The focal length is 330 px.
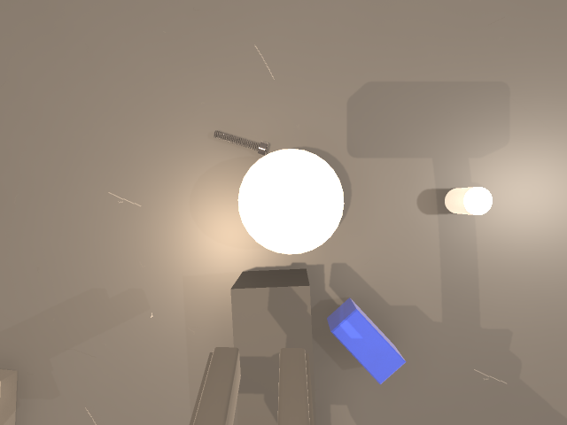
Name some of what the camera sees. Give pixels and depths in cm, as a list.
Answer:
- bolt (242, 142): 23.8 cm
- block (365, 341): 22.0 cm
- cap (469, 200): 21.5 cm
- ball (291, 201): 17.8 cm

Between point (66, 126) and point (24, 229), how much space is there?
8.5 cm

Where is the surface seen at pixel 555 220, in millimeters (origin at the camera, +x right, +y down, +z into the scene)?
(197, 6, 241)

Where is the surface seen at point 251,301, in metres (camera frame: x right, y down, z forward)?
(-0.019, 0.053, 0.199)

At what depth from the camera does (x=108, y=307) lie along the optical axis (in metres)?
0.252

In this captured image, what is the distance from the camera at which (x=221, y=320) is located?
0.820 feet

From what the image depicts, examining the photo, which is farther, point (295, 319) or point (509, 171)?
point (509, 171)

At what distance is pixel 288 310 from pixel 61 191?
192mm

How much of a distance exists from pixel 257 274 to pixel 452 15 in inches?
9.13

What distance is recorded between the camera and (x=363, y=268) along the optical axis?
24.6 centimetres

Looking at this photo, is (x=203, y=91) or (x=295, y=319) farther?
(x=203, y=91)

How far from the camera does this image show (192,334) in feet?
0.823

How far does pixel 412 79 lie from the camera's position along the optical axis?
24.0cm

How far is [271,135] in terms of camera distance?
0.244 meters

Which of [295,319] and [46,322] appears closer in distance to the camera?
[295,319]

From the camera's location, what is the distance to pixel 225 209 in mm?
247

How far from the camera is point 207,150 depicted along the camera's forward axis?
0.246 metres

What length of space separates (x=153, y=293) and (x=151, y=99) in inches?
5.71
